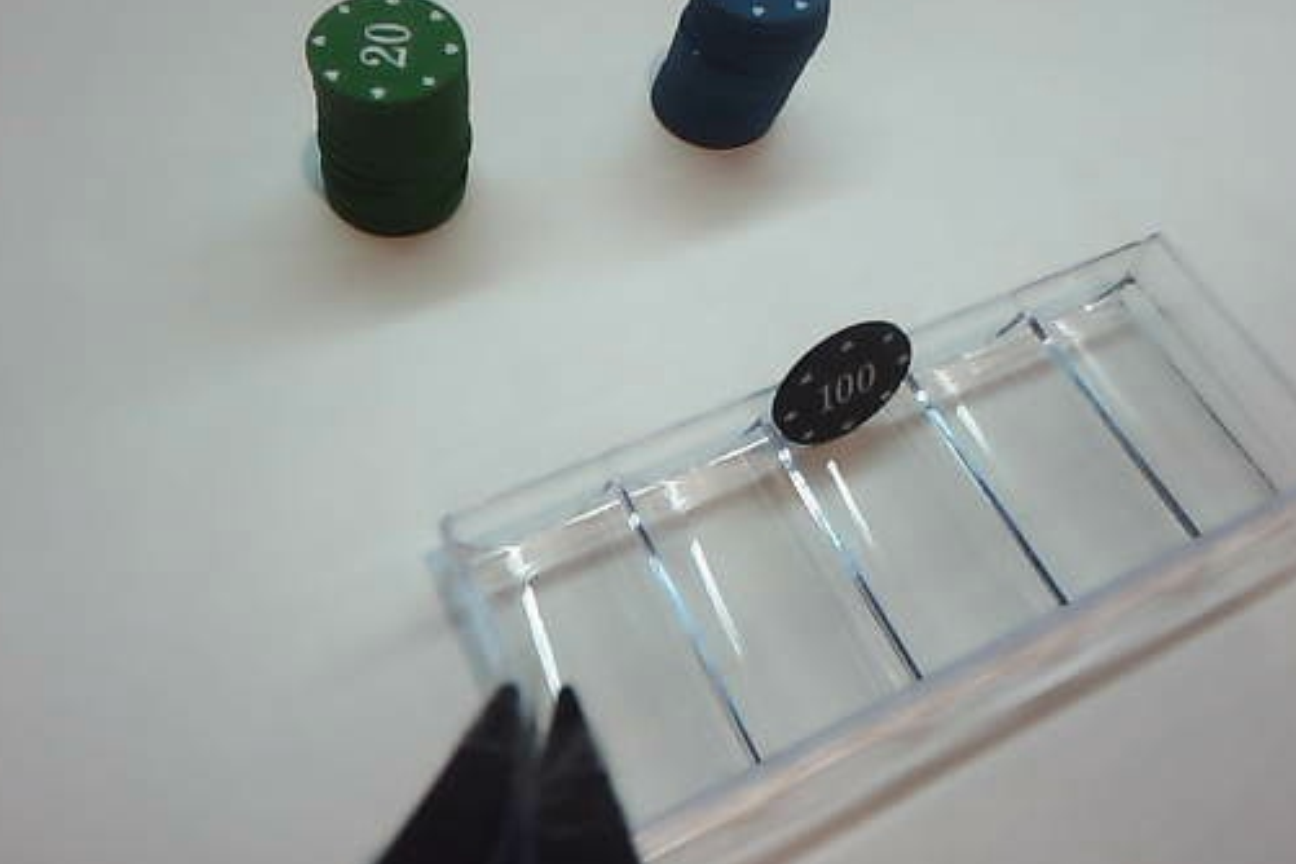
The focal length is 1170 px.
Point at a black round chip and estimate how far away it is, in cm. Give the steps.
Pixel: (849, 376)
Opposite edges: (787, 437), (898, 326)
Apparent size = √((898 − 787)² + (437 − 326)²) = 157 px
True size ≈ 3.8 cm
Distance from the camera = focal length × true size / apparent size = 1170 × 3.8 / 157 = 28.3 cm
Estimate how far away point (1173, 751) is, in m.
0.260
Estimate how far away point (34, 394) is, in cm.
28.3
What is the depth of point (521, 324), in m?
0.308
